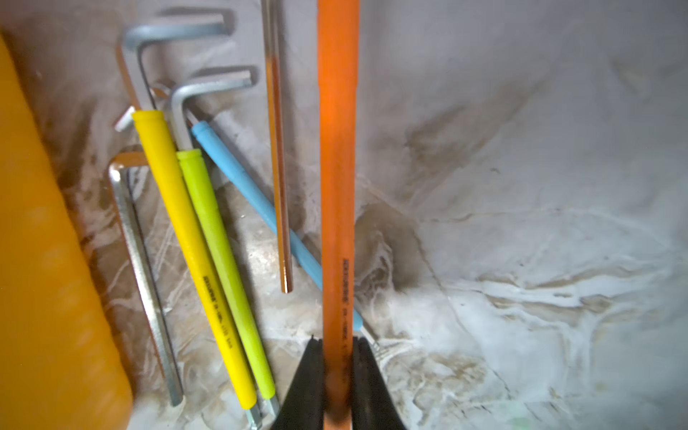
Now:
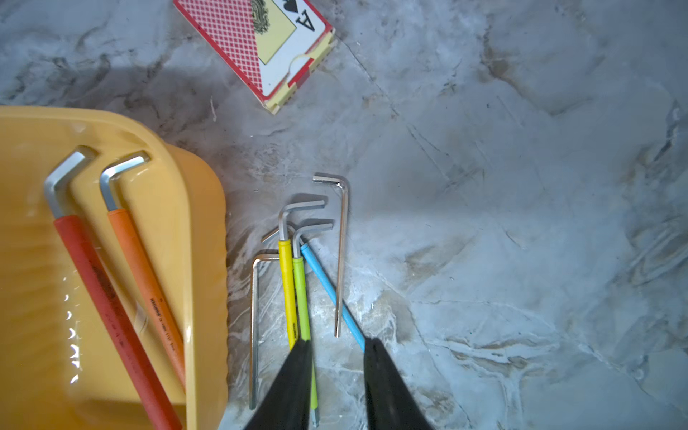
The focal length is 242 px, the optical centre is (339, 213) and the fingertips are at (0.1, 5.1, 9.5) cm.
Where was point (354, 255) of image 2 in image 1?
[307, 141]
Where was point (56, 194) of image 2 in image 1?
out of view
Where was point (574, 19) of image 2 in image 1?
out of view
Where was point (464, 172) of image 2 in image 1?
out of view
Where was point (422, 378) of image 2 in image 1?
[437, 340]
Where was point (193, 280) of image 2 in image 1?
out of view
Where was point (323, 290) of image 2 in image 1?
[255, 214]
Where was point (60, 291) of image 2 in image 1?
out of view
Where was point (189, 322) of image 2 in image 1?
out of view
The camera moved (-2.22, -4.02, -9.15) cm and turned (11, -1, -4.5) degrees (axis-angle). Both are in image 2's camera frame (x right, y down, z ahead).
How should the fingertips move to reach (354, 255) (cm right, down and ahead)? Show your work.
Same point in image 1: (307, 141)
Lens distortion: small, but non-square pixels can throw off triangulation
Estimated depth ≈ 19.4 cm
Right of the camera ≈ 1.2 cm
Down from the camera ≈ 3.1 cm
Offset = (right, down, depth) - fingertips = (1.2, 3.1, 19.4) - (0.1, 5.1, 9.5) = (1.1, -2.0, 9.9) cm
Between the fingers? no
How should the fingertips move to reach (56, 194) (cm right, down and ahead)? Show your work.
Same point in image 1: out of view, so can't triangulate
Estimated depth ≈ 18.4 cm
Right of the camera ≈ -21.7 cm
Down from the camera ≈ -1.4 cm
Offset = (right, down, depth) - fingertips = (-21.7, -1.4, 18.4) - (0.1, 5.1, 9.5) = (-21.8, -6.5, 8.9) cm
Between the fingers? no
